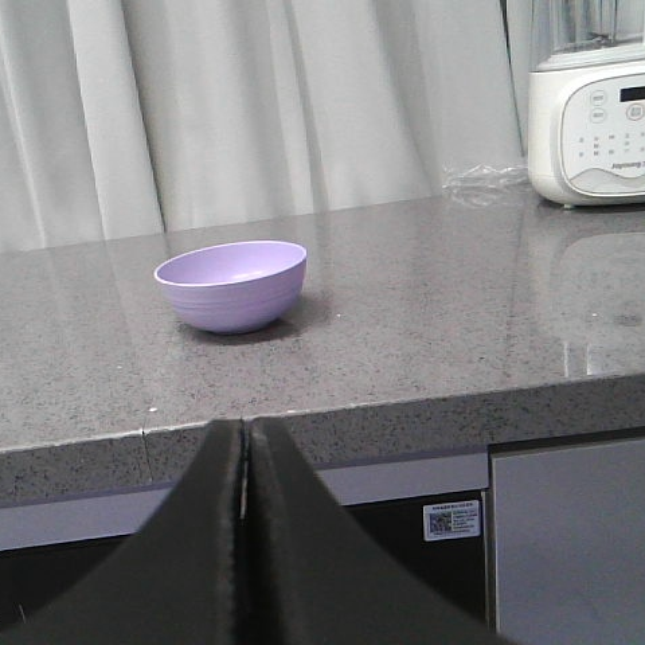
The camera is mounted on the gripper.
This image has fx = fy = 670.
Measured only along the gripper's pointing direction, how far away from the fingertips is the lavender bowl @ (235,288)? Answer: 15.2 inches.
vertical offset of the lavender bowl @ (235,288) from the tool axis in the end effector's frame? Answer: Down 4.2 inches.
